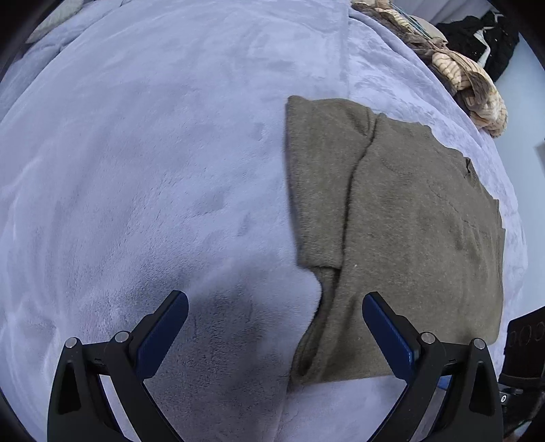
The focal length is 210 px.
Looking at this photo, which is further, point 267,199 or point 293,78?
point 293,78

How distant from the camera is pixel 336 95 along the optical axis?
0.630 ft

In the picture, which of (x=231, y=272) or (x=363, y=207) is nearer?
(x=231, y=272)

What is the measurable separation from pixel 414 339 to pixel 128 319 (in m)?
0.16

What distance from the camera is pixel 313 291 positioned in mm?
134

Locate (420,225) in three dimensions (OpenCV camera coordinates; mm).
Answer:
(140, -5, 165)

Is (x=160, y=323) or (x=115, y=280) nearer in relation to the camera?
(x=160, y=323)

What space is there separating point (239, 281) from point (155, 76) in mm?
202

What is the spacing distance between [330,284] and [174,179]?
131 millimetres

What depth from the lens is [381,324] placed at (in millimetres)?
82

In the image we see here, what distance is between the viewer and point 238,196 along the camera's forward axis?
14.8cm

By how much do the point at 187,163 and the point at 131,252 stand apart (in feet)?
0.24

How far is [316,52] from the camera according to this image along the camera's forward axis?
207 millimetres

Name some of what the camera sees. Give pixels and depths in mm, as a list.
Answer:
- partly folded olive sweater (402, 221): 159 mm
- lavender blanket (136, 169): 124 mm

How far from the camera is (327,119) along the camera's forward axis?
0.560 ft

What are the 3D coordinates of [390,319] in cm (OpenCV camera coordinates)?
(5.2, 4.0, 7.7)

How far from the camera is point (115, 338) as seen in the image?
0.06 metres

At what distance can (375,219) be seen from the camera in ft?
0.50
